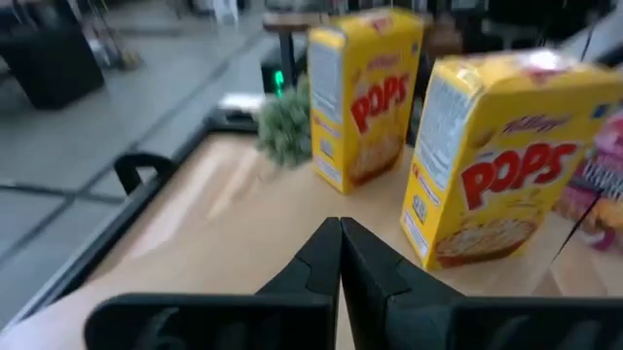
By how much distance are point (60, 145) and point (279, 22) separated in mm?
1952

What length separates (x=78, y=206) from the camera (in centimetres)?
176.3

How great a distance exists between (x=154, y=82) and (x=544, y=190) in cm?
363.6

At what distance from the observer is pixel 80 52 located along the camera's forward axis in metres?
2.841

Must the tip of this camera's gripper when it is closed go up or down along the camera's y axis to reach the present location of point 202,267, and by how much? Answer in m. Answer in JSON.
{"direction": "down", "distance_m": 0.042}

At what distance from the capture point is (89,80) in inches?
116.57

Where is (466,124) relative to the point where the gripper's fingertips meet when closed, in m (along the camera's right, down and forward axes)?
(0.059, -0.043, 0.032)

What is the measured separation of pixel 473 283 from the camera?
0.642 feet

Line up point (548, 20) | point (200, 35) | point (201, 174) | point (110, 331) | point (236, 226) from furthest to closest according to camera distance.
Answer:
point (200, 35), point (548, 20), point (201, 174), point (236, 226), point (110, 331)

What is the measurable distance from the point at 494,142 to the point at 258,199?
17.7 centimetres

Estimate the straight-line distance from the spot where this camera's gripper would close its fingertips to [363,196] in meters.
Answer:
0.153

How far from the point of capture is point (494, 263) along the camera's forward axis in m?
0.207

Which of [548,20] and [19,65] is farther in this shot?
[19,65]

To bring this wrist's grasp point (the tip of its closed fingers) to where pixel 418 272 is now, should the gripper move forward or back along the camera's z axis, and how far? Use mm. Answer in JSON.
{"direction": "back", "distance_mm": 43}

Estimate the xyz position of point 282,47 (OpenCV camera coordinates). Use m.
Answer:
(-0.148, -0.624, 1.502)

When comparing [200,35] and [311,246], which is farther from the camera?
[200,35]

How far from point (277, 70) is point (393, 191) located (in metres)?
1.836

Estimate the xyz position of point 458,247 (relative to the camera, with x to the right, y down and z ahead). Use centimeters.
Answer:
(8.9, 4.3, 19.3)

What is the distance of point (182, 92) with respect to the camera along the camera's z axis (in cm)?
296.5

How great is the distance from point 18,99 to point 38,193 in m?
1.772

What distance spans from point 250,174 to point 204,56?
3728mm

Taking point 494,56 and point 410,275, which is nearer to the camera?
point 410,275

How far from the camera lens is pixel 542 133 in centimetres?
14.8

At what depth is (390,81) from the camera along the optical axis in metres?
0.224

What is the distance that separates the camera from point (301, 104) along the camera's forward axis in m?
0.436

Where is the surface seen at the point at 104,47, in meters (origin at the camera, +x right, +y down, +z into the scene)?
(-2.402, -1.502, 3.587)

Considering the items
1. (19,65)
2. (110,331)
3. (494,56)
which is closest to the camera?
(110,331)
